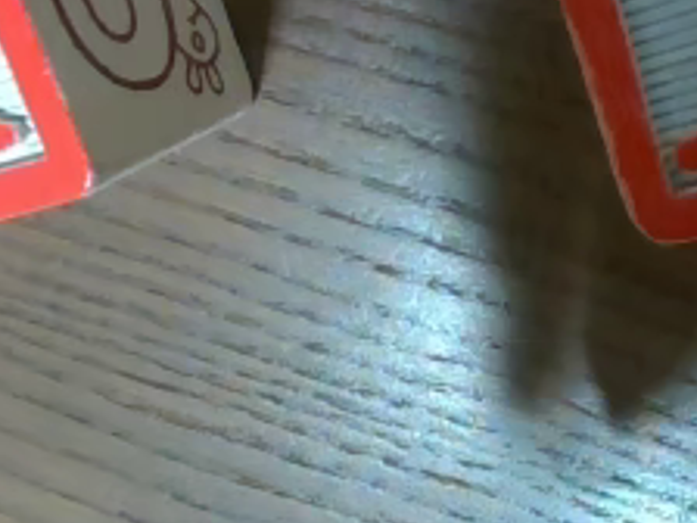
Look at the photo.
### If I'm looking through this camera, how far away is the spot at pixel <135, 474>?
5.2 in

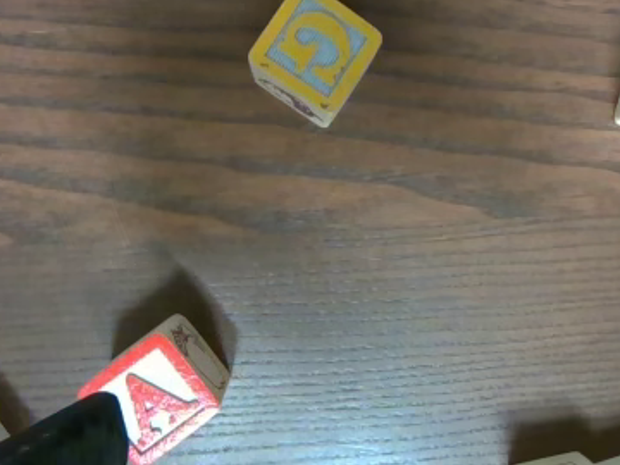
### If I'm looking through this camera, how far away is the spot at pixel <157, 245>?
7.8 in

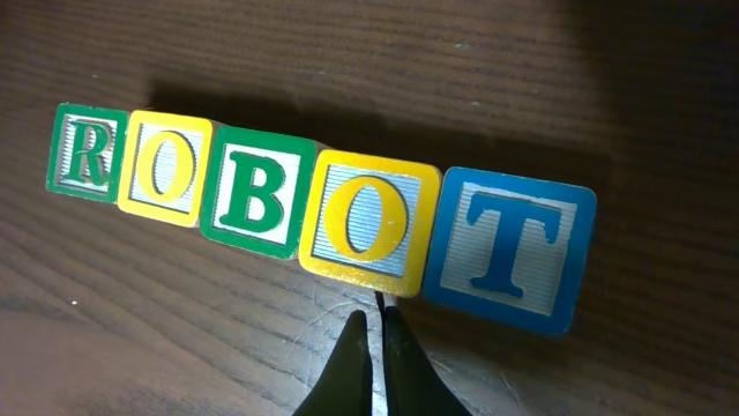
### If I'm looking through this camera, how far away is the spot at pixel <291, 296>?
5.0 in

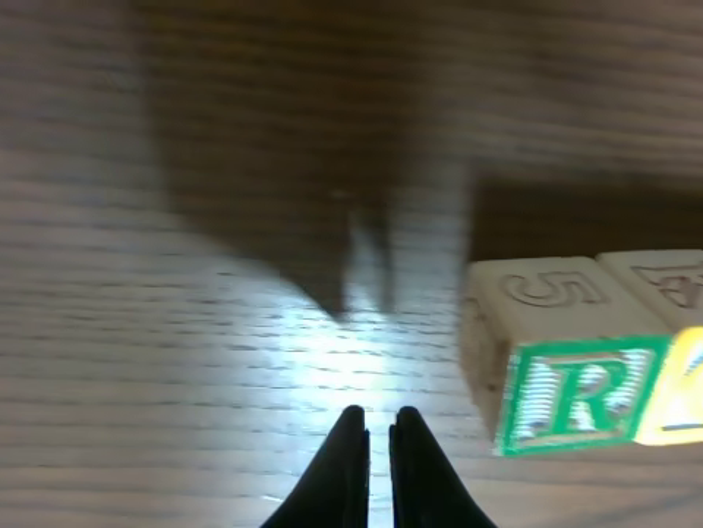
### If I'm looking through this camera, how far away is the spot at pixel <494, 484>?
5.5 in

